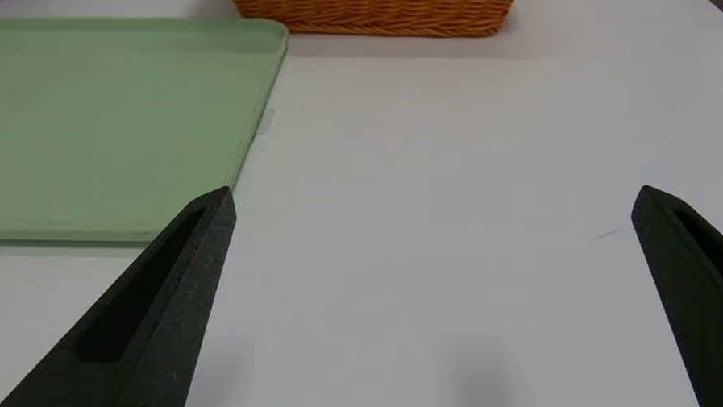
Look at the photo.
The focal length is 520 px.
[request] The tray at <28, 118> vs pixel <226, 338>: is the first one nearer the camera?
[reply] no
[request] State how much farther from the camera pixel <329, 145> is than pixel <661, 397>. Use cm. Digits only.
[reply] 13.9
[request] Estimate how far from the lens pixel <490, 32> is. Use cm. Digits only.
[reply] 45.3
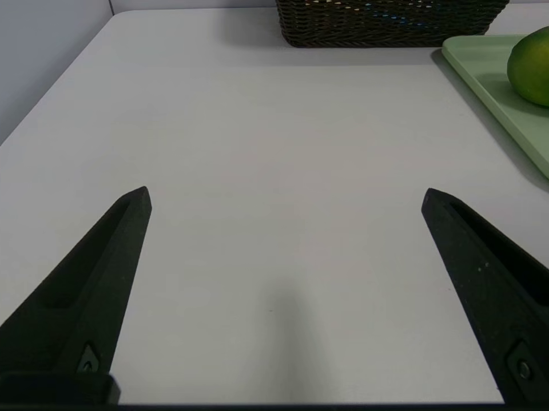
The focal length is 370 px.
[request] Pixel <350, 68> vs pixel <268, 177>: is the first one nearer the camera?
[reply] no
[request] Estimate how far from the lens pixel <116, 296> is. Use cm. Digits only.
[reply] 8.9
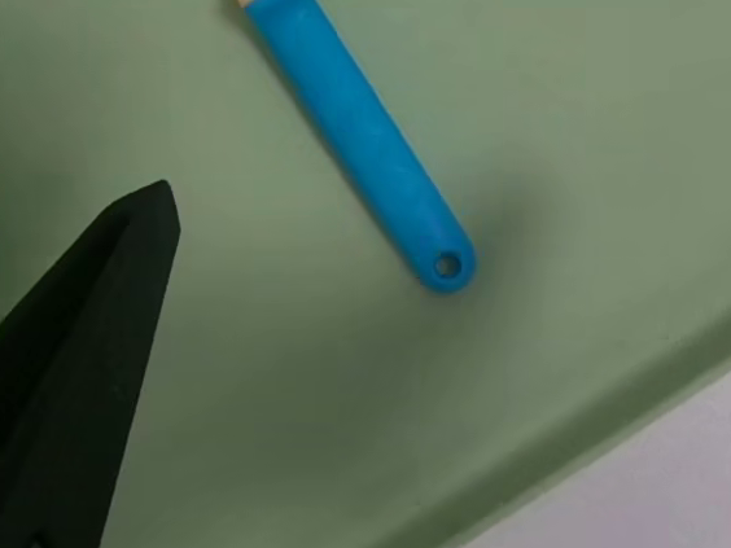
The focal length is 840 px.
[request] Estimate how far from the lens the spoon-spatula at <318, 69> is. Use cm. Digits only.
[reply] 18.4
